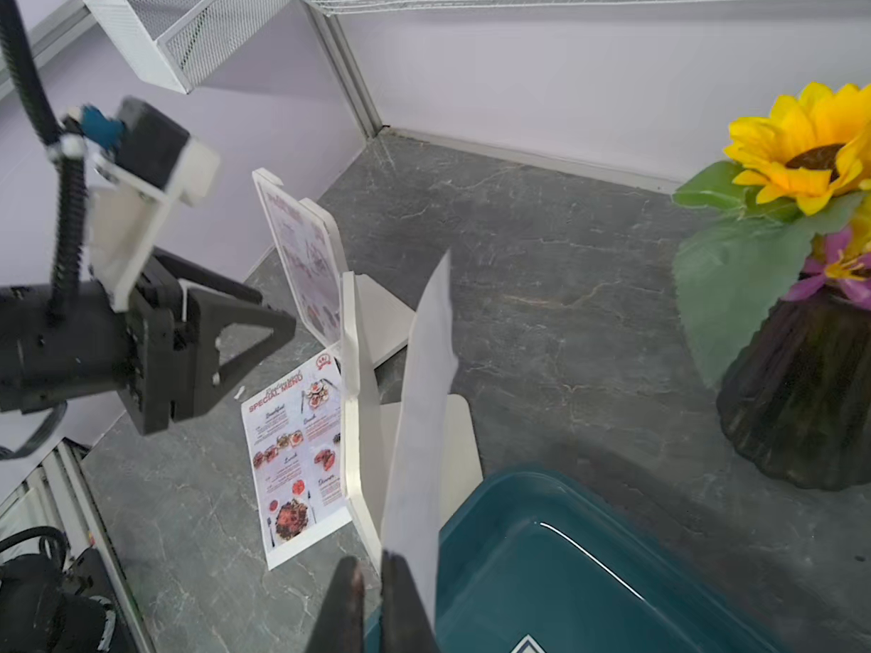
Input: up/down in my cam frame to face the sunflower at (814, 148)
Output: Up, toward the sunflower at (814, 148).
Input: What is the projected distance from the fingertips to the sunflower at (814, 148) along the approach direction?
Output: About 7.3 inches along the axis.
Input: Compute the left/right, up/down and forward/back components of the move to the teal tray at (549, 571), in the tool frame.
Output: Move 5.7 inches to the right, 10.0 inches down and 7.7 inches forward.
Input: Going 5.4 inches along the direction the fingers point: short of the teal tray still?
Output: yes
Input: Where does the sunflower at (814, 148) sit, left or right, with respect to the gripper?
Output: My answer: right.
